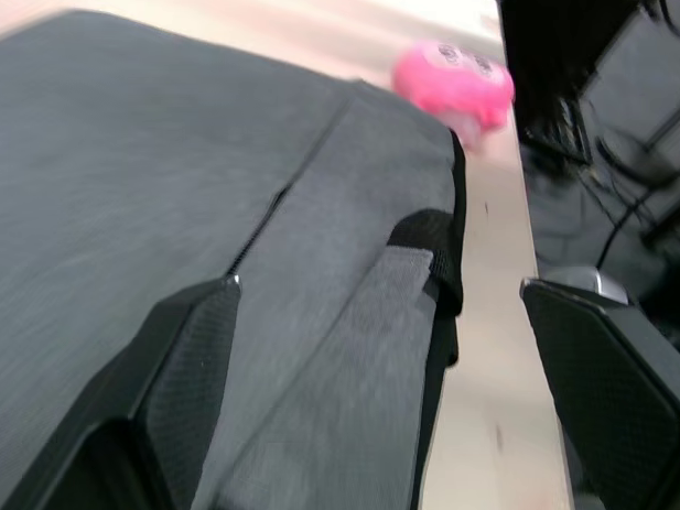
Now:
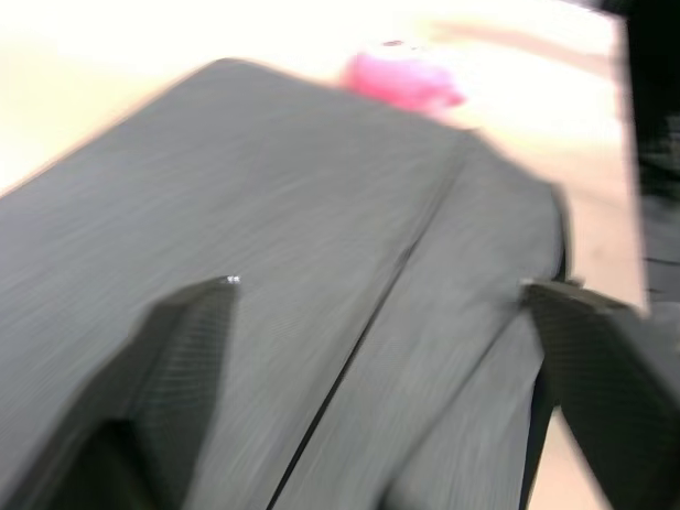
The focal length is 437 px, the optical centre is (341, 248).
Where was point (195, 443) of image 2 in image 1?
on the gripper
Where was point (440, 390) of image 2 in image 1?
[321, 360]
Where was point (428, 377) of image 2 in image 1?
[307, 346]
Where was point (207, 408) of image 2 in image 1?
on the gripper
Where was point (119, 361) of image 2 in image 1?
on the gripper
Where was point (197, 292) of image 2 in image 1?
on the gripper
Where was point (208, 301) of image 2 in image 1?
on the gripper
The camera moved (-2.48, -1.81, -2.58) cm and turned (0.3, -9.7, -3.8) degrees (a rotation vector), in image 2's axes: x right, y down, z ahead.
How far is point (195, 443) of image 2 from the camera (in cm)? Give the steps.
Same point in image 1: it moves with the camera, so can't triangulate
Estimated depth ≈ 7.2 cm
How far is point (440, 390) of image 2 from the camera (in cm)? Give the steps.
Same point in image 1: (321, 360)
Lens distortion: small
Corrected for the turn = (321, 360) rotated by (-0.3, 9.7, 3.8) degrees = (388, 364)
Parallax in x = 388 − 440 = -52 px
Pixels from centre = 388 − 341 = 47 px
Depth = (focal length × move right − pixels from centre × move ahead) / parallax = (437 × (-2.48) − 47 × (-2.58)) / (-52) = (-1083.76 − (-121.26)) / (-52) = -962.5 / (-52) = 18.5 cm
